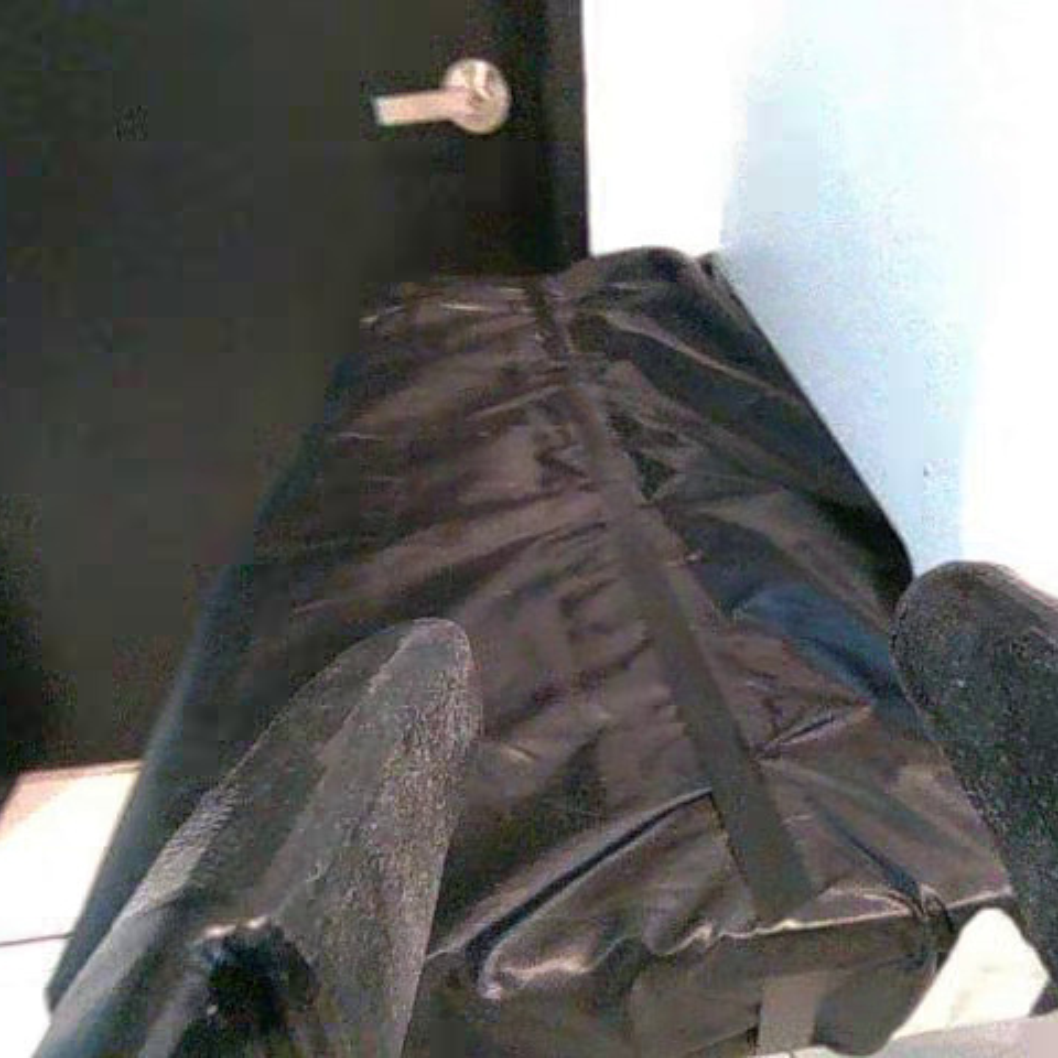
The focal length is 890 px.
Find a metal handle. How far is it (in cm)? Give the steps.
Position in the image: (452, 95)
Opposite edges: (382, 95), (510, 95)
Span in pixels = 510 - 382 = 128 px
True span ~ 12.0 cm
Depth = focal length * true span / span in pixels = 890 * 12.0 / 128 = 83.4 cm
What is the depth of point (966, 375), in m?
0.28
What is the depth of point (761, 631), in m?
0.30
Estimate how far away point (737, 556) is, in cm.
33.3
